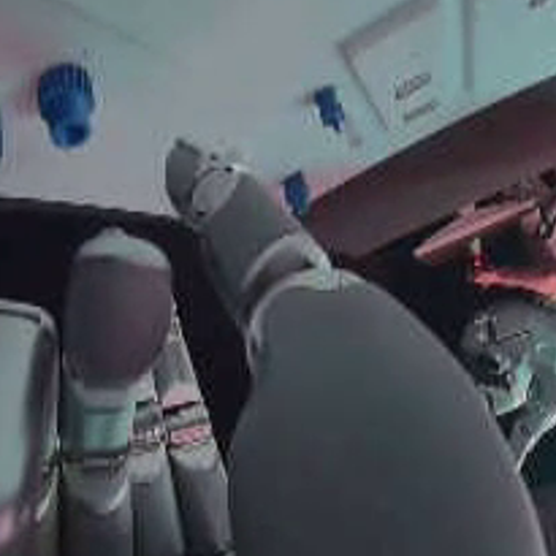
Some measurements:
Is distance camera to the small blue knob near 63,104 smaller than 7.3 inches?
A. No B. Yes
B
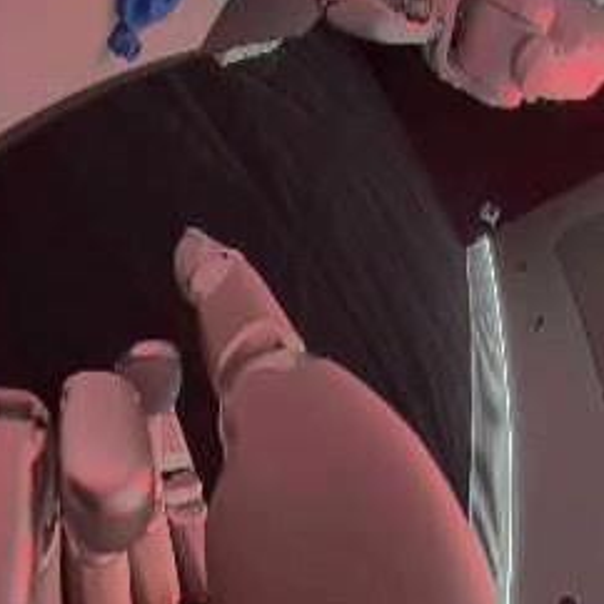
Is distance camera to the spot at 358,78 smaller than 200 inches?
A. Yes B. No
A
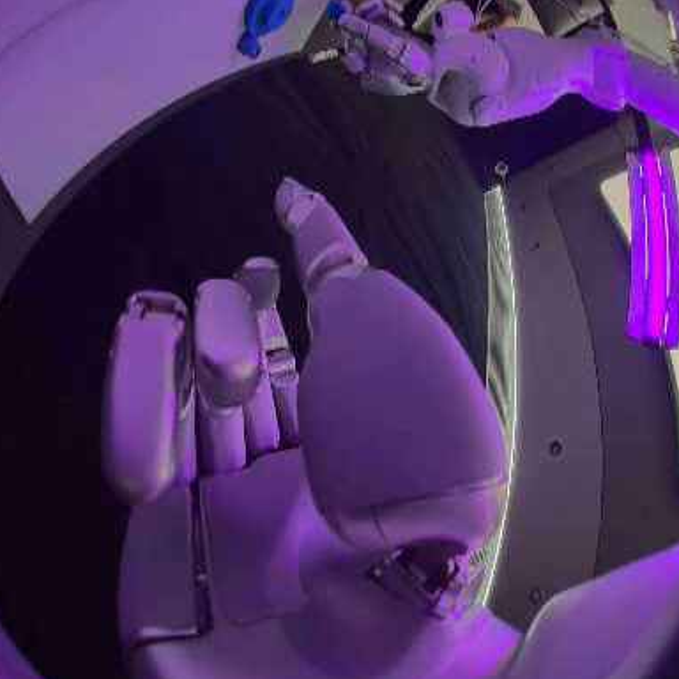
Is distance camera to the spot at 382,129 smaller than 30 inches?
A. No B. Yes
A
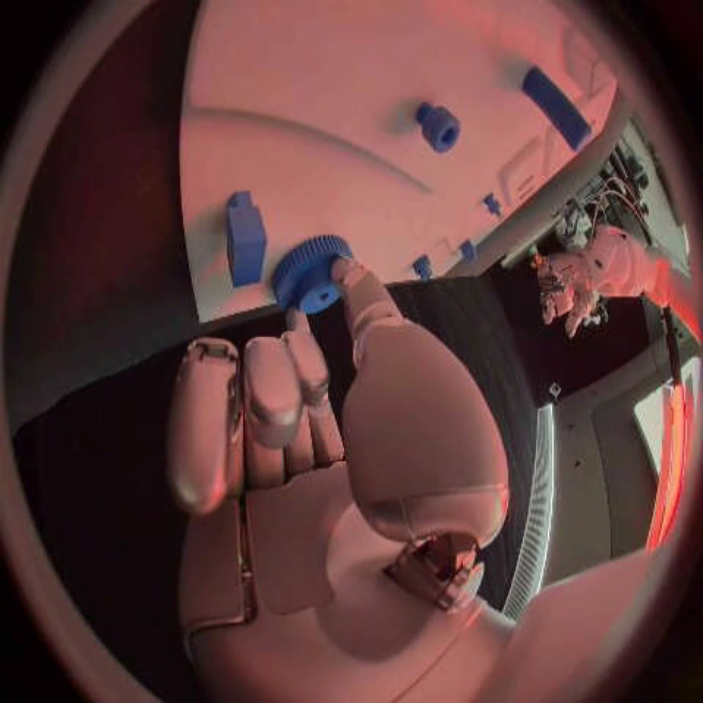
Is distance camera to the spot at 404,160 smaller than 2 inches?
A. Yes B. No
B
